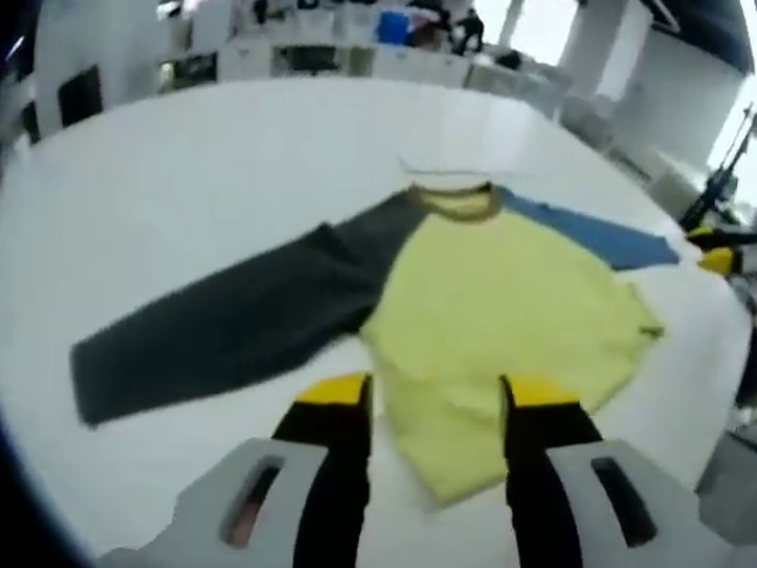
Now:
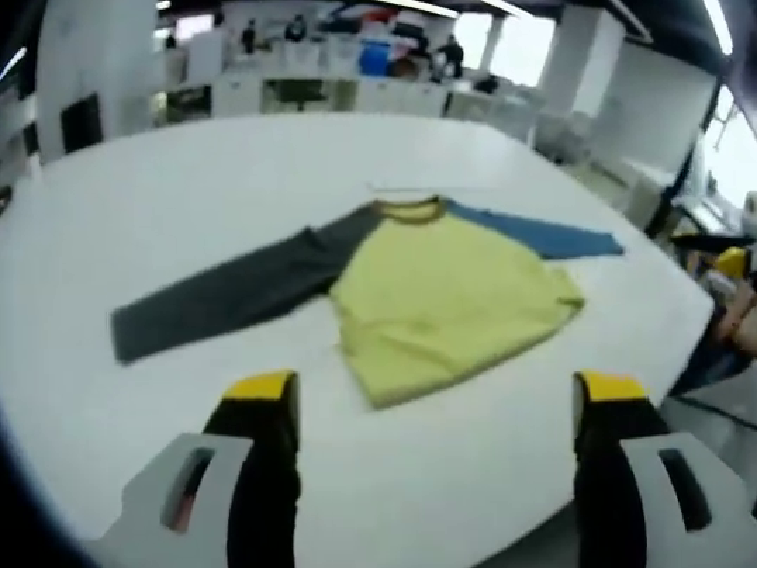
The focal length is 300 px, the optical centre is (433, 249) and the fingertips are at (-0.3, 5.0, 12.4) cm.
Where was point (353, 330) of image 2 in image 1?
[402, 392]
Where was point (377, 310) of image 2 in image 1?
[432, 354]
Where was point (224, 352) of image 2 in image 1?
[220, 414]
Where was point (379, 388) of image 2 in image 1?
[441, 478]
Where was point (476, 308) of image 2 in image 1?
[556, 347]
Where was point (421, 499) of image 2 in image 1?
out of view
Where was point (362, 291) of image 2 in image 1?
[409, 324]
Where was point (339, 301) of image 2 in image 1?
[378, 344]
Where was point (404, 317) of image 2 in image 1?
[467, 364]
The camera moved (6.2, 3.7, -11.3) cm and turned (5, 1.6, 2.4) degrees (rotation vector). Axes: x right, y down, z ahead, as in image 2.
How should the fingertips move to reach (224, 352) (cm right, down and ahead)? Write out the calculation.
Same point in image 1: (220, 414)
Lens distortion: too large to triangulate
Estimated depth ≈ 23.9 cm
Right of the camera ≈ -21.5 cm
Down from the camera ≈ 10.5 cm
From the fingertips = (right, down, depth) - fingertips = (-21.5, 10.5, 23.9) - (-0.3, 5.0, 12.4) = (-21.2, 5.5, 11.5) cm
If I closed now, would that point be between the fingertips? no
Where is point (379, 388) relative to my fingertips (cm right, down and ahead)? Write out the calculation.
Same point in image 1: (441, 478)
Lens distortion: too large to triangulate
Estimated depth ≈ 25.9 cm
Right of the camera ≈ -5.2 cm
Down from the camera ≈ 13.2 cm
From the fingertips = (right, down, depth) - fingertips = (-5.2, 13.2, 25.9) - (-0.3, 5.0, 12.4) = (-4.9, 8.2, 13.5) cm
If I closed now, would that point be between the fingertips? no
